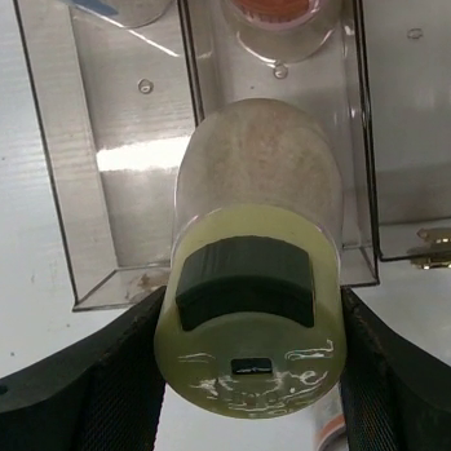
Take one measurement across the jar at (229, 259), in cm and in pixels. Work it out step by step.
Real size ≈ 4.3 cm
Opposite edges: (172, 259), (337, 259)
Apparent size = 337 - 172 = 165 px
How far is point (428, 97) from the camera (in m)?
0.295
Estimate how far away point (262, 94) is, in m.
0.297
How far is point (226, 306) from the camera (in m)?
0.109
